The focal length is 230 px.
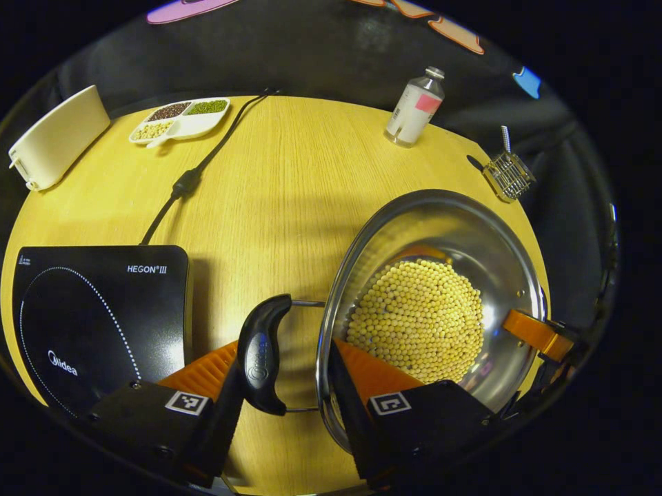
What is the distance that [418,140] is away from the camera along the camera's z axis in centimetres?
37.0

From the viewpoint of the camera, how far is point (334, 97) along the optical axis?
1.195ft

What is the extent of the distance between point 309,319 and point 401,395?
0.439ft

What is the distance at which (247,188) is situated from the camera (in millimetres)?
225

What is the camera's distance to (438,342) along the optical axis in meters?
0.186

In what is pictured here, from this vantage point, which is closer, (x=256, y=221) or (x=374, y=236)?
(x=374, y=236)

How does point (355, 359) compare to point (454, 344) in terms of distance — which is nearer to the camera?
point (355, 359)

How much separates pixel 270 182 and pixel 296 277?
127 millimetres

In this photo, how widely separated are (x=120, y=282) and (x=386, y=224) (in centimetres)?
20.1

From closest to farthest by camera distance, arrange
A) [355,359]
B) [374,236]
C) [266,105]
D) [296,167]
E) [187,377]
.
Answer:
[187,377] → [355,359] → [374,236] → [296,167] → [266,105]

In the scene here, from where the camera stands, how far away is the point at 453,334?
0.633ft

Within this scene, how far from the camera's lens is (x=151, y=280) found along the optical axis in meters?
0.115

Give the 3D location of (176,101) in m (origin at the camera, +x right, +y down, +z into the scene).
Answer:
(-0.301, -0.361, 0.276)

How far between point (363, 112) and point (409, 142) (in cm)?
13.5

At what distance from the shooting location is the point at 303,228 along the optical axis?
222 millimetres

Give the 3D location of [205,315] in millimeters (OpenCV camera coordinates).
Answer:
(-108, 69, 162)

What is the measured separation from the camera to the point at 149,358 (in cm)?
9.2

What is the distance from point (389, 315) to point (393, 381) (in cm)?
10.5

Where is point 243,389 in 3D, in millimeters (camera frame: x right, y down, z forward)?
(-41, 85, 86)

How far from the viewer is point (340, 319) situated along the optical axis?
172 mm

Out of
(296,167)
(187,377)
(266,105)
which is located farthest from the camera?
(266,105)

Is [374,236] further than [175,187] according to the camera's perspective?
No

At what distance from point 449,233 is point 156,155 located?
1.215 ft
